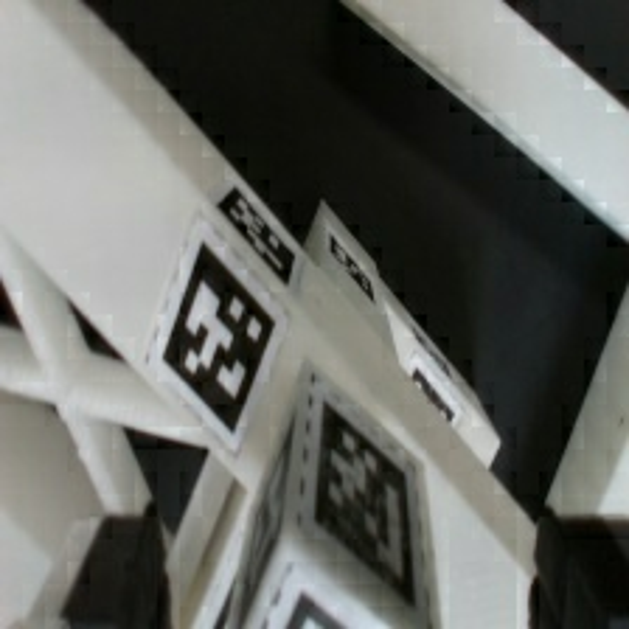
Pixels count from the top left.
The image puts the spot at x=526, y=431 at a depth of 0.214 metres.
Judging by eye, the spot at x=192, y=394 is 0.108 metres from the camera.
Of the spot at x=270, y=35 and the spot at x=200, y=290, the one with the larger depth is the spot at x=270, y=35.
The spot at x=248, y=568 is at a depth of 0.088 metres.
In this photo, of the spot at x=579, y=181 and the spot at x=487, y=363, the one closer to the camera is the spot at x=579, y=181.
